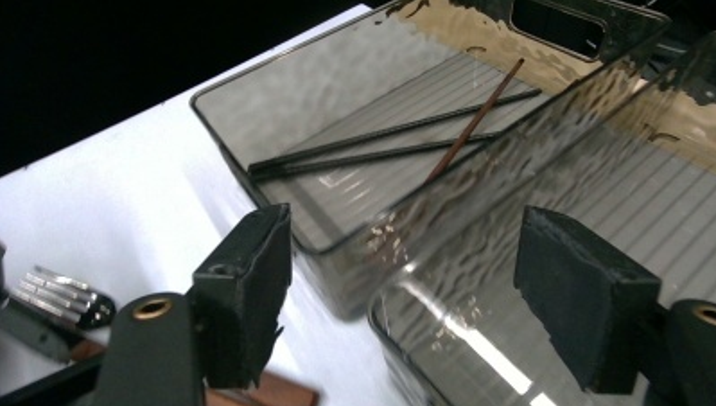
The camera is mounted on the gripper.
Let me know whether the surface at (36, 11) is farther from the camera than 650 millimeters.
no
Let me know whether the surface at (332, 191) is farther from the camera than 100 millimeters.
yes
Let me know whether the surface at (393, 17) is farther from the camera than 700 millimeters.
no
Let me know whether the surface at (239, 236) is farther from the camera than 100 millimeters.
no
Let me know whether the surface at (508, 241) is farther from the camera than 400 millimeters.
no
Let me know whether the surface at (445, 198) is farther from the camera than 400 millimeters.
no
